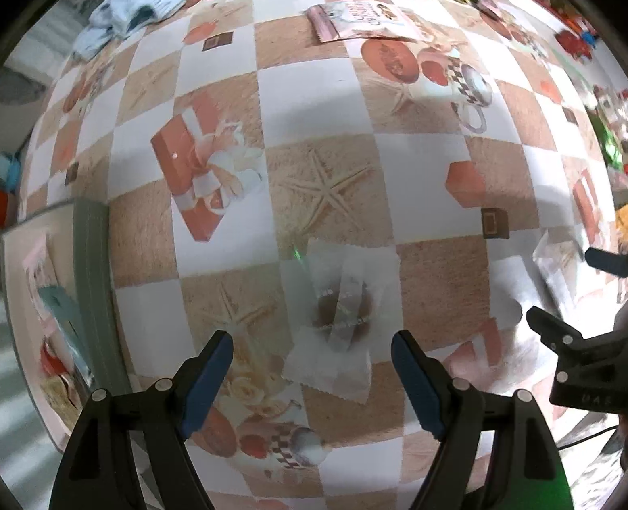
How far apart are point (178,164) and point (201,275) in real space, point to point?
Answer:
80mm.
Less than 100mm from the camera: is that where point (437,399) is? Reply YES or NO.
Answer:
YES.
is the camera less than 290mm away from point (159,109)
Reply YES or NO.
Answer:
YES.
